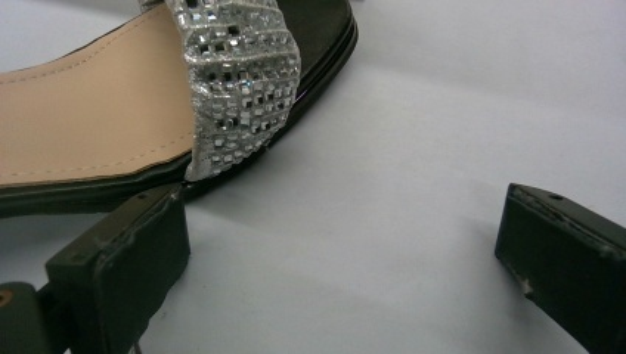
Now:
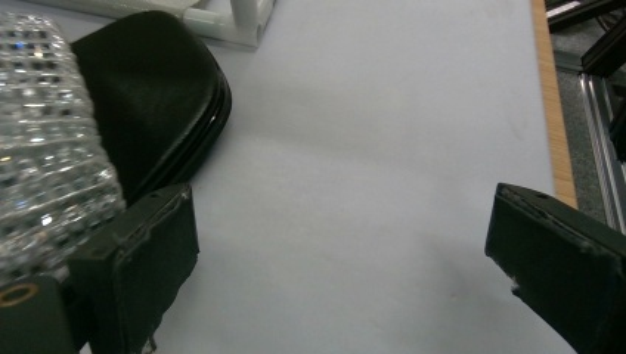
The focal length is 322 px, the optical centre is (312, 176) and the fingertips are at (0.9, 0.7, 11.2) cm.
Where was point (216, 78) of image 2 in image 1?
[347, 9]
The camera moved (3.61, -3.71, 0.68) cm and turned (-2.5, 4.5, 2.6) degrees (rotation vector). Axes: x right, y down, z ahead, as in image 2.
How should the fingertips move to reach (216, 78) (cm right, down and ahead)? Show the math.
Same point in image 1: (347, 9)
Lens distortion: small
Corrected for the turn = (347, 9) rotated by (2.5, -4.5, -2.6) degrees = (314, -9)
Shift in x = 314 - 216 = 98 px
Pixels from centre = 314 - 312 = 2 px
Depth = (focal length * move right - pixels from centre * move ahead) / shift = (322 * 3.61 - 2 * 0.68) / 98 = (1162.42 - 1.36) / 98 = 1161.06 / 98 = 11.8 cm
Right of the camera = (x - centre x) * depth / focal length = (216 - 312) * 11.8 / 322 = -3.5 cm
Down from the camera = (y - centre y) * depth / focal length = (78 - 176) * 11.8 / 322 = -3.6 cm
From the fingertips = (right, down, depth) - fingertips = (-3.5, -3.6, 11.8) - (0.9, 0.7, 11.2) = (-4.4, -4.3, 0.6) cm
Between the fingers? no
